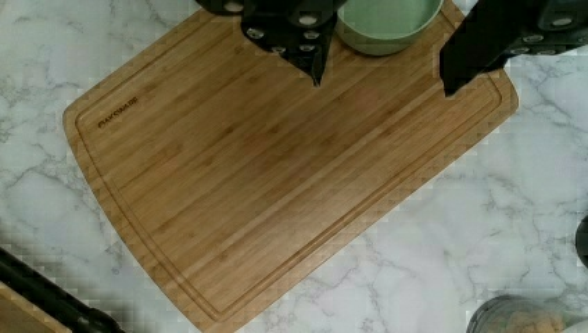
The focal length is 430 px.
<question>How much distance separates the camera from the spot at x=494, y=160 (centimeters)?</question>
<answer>45.1 cm.</answer>
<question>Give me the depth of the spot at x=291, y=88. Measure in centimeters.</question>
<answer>45.8 cm.</answer>
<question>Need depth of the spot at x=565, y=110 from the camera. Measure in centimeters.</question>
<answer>45.7 cm.</answer>
